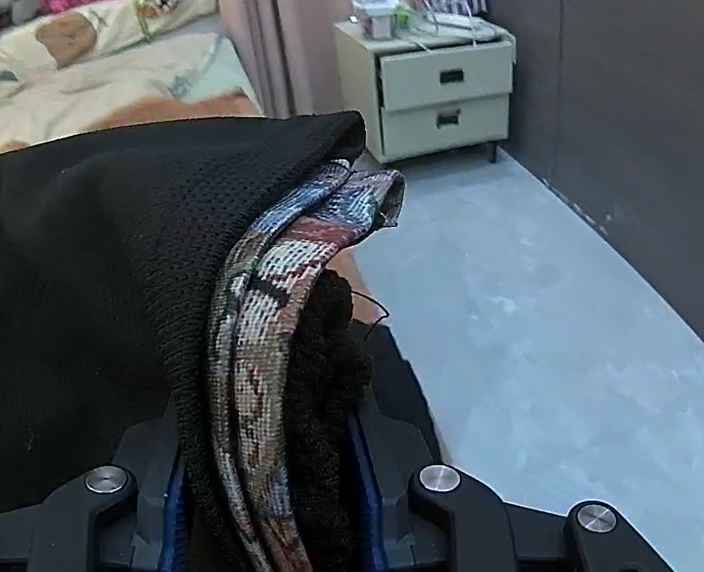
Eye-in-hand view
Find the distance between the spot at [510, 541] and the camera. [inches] around 2.7 inches
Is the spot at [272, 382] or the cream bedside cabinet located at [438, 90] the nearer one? the spot at [272, 382]
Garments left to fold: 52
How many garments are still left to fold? There are 52 garments left to fold.
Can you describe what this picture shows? A gripper holds dark and multicoloured patterned fabric in a bedroom, with a bed and a small two-drawer cabinet in the background.
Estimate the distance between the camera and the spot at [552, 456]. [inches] around 30.7 inches
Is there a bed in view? Yes, part of a bed can be seen at the upper left.
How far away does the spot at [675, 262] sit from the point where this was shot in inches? around 36.8 inches
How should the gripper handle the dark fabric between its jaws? Hold it firmly but gently, and move it slowly so the loose thread doesn't snag.
